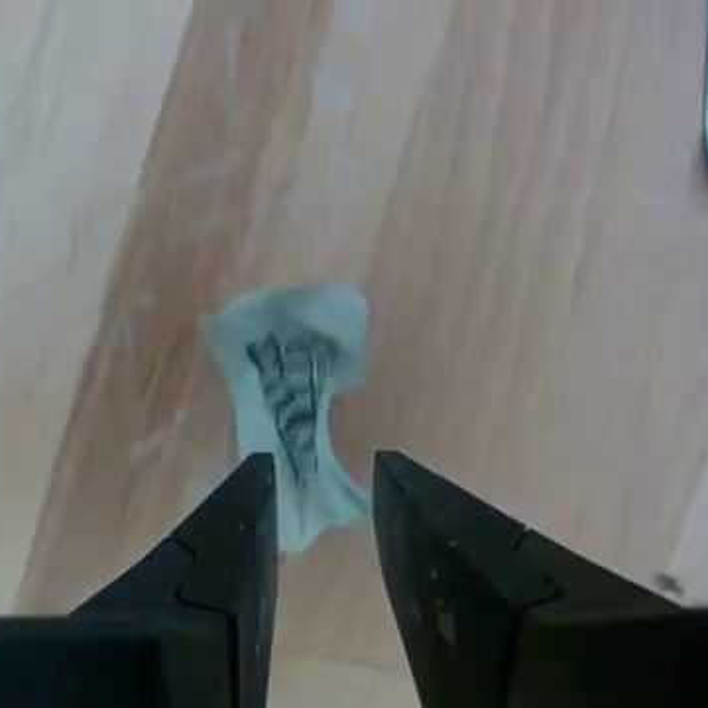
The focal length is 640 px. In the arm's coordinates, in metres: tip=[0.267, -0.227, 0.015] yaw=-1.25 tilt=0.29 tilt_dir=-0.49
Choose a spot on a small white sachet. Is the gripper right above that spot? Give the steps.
Small white sachet: at (288, 335)
Spot straight below the gripper: (283, 434)
Gap right in the image ≈ 0.001 m
Gap up in the image ≈ 0.021 m
Image right, in the arm's axes = (cos(yaw), sin(yaw)) = (cos(-1.25), sin(-1.25)) = (0.315, -0.949)
Image up, in the arm's axes = (-sin(yaw), cos(yaw)) = (0.949, 0.315)
Move = gap right × image right + gap up × image up = 0.001 × (0.315, -0.949) + 0.021 × (0.949, 0.315) = (0.020, 0.006) m
Goal = tip + move = (0.267, -0.227) + (0.020, 0.006) = (0.287, -0.221) m
Length of the move = √(0.020² + 0.006²) = 0.021 m
Lined up (within 0.02 m)? 0.021 ≥ 0.02, so no
